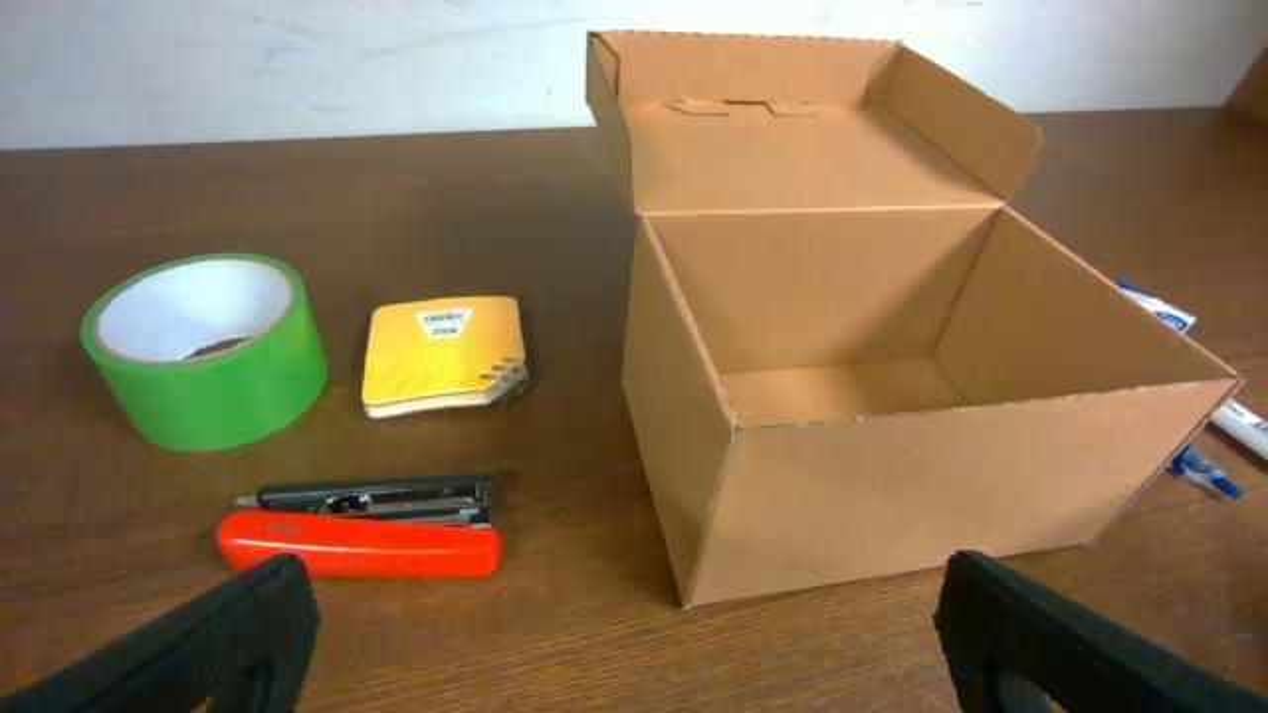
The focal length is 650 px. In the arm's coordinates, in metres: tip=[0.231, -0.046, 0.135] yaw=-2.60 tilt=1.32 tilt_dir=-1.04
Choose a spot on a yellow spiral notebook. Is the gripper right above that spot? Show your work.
Yellow spiral notebook: at (446, 343)
Where the gripper would land: below the image
Error right in the image ≈ -0.089 m
Error up in the image ≈ 0.207 m
Image right, in the arm's axes = (cos(yaw), sin(yaw)) = (cos(-2.60), sin(-2.60)) = (-0.857, -0.516)
Image up, in the arm's axes = (-sin(yaw), cos(yaw)) = (0.516, -0.857)
Move = error right * image right + error up * image up = -0.089 * (-0.857, -0.516) + 0.207 * (0.516, -0.857) = (0.183, -0.131) m
Target = tip + move = (0.231, -0.046) + (0.183, -0.131) = (0.414, -0.177) m
Distance to move = sqrt(0.183^2 + (-0.131)^2) = 0.225 m
Lined up (within 0.02 m)? 0.225 >= 0.02, so no
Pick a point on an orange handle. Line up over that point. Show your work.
Orange handle: at (349, 547)
Where the gripper would land: below the image
Error right in the image ≈ -0.096 m
Error up in the image ≈ 0.083 m
Image right, in the arm's axes = (cos(yaw), sin(yaw)) = (cos(-2.60), sin(-2.60)) = (-0.857, -0.516)
Image up, in the arm's axes = (-sin(yaw), cos(yaw)) = (0.516, -0.857)
Move = error right * image right + error up * image up = -0.096 * (-0.857, -0.516) + 0.083 * (0.516, -0.857) = (0.125, -0.022) m
Target = tip + move = (0.231, -0.046) + (0.125, -0.022) = (0.356, -0.068) m
Distance to move = sqrt(0.125^2 + (-0.022)^2) = 0.127 m
Lined up before moving (within 0.02 m)? 0.127 >= 0.02, so no
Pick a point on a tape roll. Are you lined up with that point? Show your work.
Tape roll: at (201, 337)
Where the gripper would land: below the image
Error right in the image ≈ -0.219 m
Error up in the image ≈ 0.209 m
Image right, in the arm's axes = (cos(yaw), sin(yaw)) = (cos(-2.60), sin(-2.60)) = (-0.857, -0.516)
Image up, in the arm's axes = (-sin(yaw), cos(yaw)) = (0.516, -0.857)
Move = error right * image right + error up * image up = -0.219 * (-0.857, -0.516) + 0.209 * (0.516, -0.857) = (0.296, -0.066) m
Target = tip + move = (0.231, -0.046) + (0.296, -0.066) = (0.527, -0.112) m
Distance to move = sqrt(0.296^2 + (-0.066)^2) = 0.303 m
Lined up (within 0.02 m)? 0.303 >= 0.02, so no
